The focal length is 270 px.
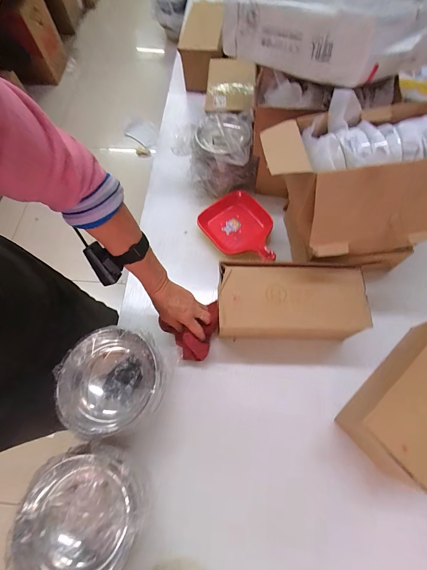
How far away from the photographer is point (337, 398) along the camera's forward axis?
53.6 cm

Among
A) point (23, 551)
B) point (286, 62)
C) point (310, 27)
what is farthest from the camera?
point (286, 62)

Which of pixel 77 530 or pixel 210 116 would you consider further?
pixel 210 116

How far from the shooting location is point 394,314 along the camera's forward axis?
1.936 feet

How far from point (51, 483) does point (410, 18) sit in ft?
2.800

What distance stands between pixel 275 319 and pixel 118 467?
1.065 ft

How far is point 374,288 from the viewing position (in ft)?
2.002

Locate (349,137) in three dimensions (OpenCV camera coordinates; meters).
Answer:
(0.210, -0.228, 0.420)

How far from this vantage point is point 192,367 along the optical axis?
58.0cm

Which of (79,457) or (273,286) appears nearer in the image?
(79,457)

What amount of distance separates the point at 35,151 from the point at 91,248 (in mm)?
187

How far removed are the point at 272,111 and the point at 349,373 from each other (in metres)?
0.540

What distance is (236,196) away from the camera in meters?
0.692

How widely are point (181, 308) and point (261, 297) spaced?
0.145 meters

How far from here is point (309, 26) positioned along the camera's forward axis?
1.404ft

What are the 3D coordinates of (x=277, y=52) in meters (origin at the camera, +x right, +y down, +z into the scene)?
(0.125, -0.454, 0.530)

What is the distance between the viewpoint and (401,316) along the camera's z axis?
58.7 centimetres

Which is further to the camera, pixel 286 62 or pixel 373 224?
pixel 286 62

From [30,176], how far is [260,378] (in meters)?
0.506

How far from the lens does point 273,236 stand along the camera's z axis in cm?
66.9

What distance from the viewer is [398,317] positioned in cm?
58.6

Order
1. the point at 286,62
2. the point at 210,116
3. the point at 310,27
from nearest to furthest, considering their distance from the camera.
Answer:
the point at 310,27
the point at 286,62
the point at 210,116

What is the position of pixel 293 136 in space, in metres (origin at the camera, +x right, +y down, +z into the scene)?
(0.127, -0.235, 0.428)
